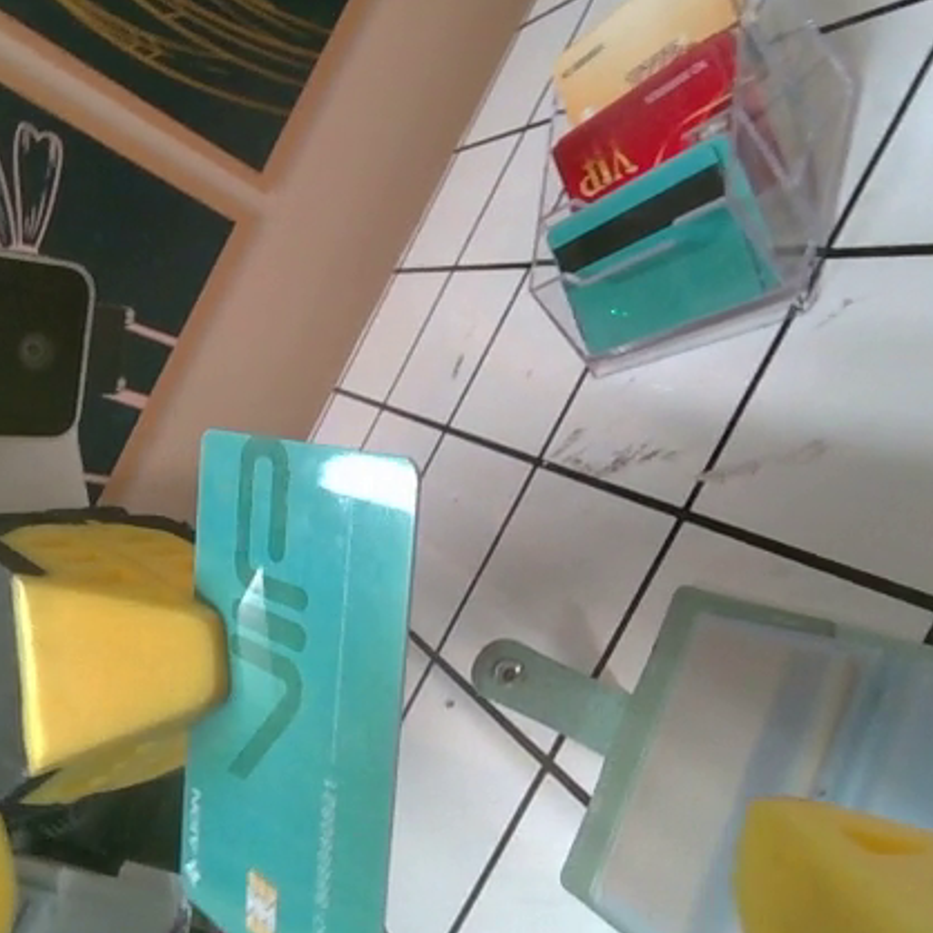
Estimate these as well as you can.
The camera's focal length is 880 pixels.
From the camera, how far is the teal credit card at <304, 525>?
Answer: 12.7cm.
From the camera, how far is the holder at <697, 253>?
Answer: 31.3cm.
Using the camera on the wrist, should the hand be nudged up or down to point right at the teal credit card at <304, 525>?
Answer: Up.
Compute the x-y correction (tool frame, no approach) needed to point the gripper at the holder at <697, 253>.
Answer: 12.0cm right, 2.0cm up.
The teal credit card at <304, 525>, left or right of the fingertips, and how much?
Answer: 0.9cm left.
